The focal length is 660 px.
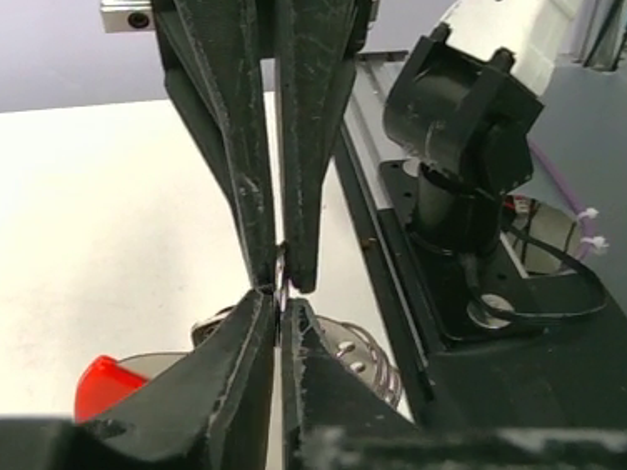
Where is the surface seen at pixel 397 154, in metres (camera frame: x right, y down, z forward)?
(0.075, -0.072, 0.584)

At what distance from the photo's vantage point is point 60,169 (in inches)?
22.26

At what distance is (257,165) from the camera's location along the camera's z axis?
0.14 metres

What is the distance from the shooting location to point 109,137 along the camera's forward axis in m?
0.60

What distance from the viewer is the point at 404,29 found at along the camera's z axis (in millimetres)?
708

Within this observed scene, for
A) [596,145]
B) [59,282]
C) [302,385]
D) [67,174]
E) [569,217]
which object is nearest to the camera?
[302,385]

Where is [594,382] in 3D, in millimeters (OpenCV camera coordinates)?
(171, 90, 401)

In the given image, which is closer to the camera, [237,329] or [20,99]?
[237,329]

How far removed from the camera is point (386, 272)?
0.47 metres

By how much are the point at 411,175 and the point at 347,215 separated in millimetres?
66

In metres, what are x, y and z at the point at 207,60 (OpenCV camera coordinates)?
(-0.022, -0.037, 0.137)

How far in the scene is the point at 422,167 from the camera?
0.45m

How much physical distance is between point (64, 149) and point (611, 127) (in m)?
0.51

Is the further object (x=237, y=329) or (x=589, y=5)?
(x=589, y=5)

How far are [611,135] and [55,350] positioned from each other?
20.21 inches

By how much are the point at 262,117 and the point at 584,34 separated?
2.195 ft

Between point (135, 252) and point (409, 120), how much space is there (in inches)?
8.79

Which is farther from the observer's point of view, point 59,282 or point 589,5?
point 589,5

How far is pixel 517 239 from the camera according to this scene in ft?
1.64

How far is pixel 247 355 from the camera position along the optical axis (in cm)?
11.2

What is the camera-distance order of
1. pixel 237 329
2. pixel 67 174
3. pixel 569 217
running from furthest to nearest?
1. pixel 67 174
2. pixel 569 217
3. pixel 237 329

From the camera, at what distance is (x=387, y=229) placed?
0.50 m

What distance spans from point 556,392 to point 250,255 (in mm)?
305
